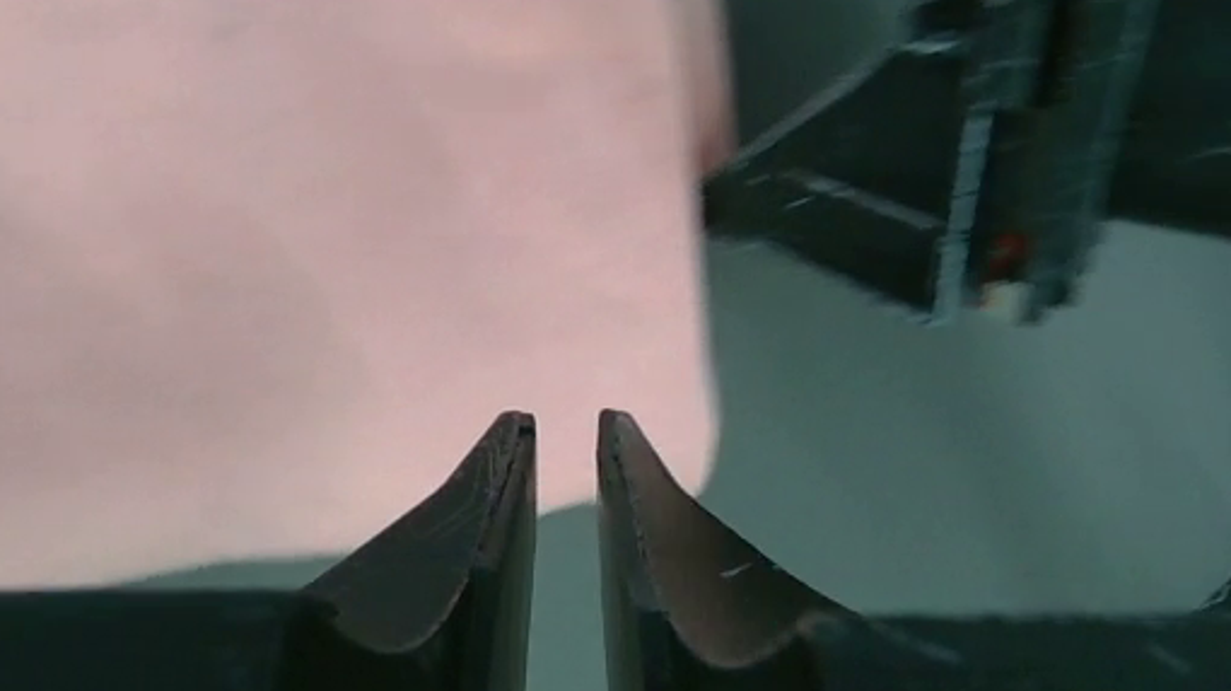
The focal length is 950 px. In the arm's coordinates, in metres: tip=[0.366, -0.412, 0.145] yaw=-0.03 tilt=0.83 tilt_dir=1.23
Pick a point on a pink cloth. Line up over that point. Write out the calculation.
Pink cloth: at (252, 100)
Where the gripper would land: (456, 361)
Error right in the image: about -0.046 m
Error up in the image: about 0.063 m
Image right, in the arm's axes = (cos(yaw), sin(yaw)) = (cos(-0.03), sin(-0.03)) = (1.000, -0.030)
Image up, in the arm's axes = (-sin(yaw), cos(yaw)) = (0.030, 1.000)
Move = error right * image right + error up * image up = -0.046 * (1.000, -0.030) + 0.063 * (0.030, 1.000) = (-0.044, 0.064) m
Goal = tip + move = (0.366, -0.412) + (-0.044, 0.064) = (0.322, -0.348) m
Length of the move = sqrt((-0.044)^2 + 0.064^2) = 0.078 m
Lined up to begin with (within 0.02 m)? 0.078 >= 0.02, so no
